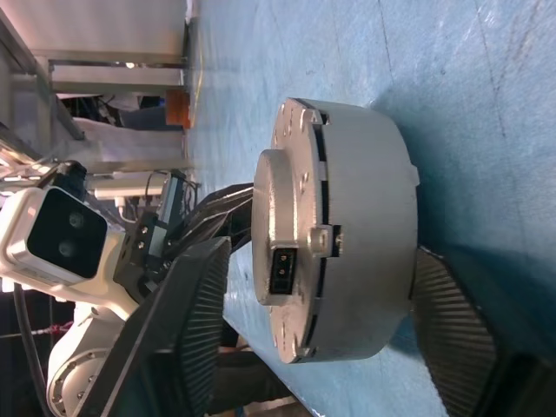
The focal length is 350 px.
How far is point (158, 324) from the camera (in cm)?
6.5
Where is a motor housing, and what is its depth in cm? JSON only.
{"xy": [370, 217], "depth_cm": 8.6}
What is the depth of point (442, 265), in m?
0.074
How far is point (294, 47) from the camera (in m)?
0.204
